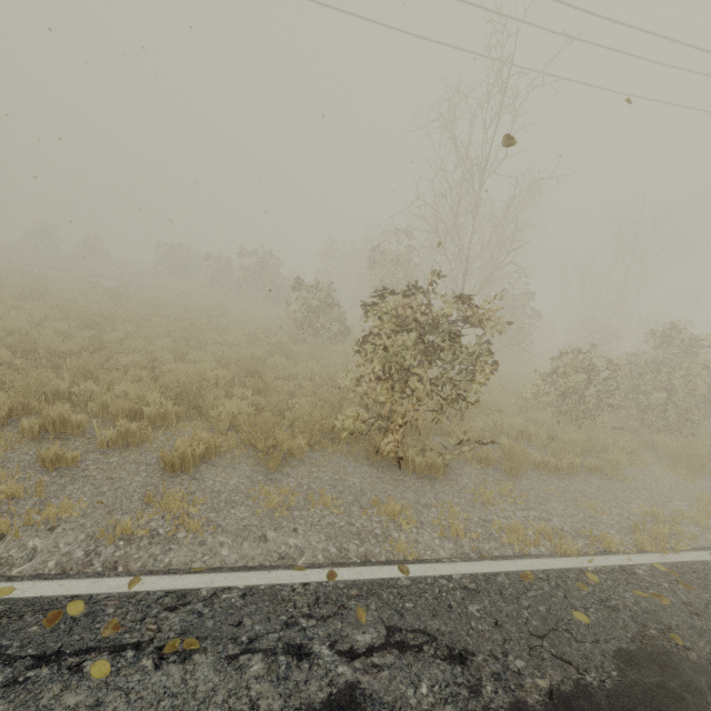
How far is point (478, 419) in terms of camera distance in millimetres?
7875

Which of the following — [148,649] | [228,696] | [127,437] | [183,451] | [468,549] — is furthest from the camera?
[127,437]

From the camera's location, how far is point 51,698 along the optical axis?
221 cm

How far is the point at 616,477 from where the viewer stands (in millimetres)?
7355

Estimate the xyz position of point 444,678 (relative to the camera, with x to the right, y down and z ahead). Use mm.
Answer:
(686, 2475, 2727)

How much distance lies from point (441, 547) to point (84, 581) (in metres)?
3.66

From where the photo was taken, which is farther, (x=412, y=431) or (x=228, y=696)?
(x=412, y=431)

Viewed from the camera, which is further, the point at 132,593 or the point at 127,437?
the point at 127,437

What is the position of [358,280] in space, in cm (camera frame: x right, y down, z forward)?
(22, -590, 2798)

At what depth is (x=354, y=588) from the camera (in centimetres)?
342

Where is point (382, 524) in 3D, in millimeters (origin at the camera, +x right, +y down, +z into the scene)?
(354, 2206, 4629)

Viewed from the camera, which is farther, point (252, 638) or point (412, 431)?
point (412, 431)

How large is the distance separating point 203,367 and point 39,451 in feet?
12.8

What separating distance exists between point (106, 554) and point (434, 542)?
11.7 feet

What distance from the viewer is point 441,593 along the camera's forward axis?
353 cm

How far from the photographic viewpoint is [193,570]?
3297 millimetres

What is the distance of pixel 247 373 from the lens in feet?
29.6

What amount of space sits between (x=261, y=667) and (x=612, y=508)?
621cm

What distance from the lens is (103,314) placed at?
40.0ft

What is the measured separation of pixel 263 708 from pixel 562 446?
24.5 ft

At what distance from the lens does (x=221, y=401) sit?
7262 mm

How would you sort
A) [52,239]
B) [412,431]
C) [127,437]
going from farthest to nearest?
[52,239]
[412,431]
[127,437]
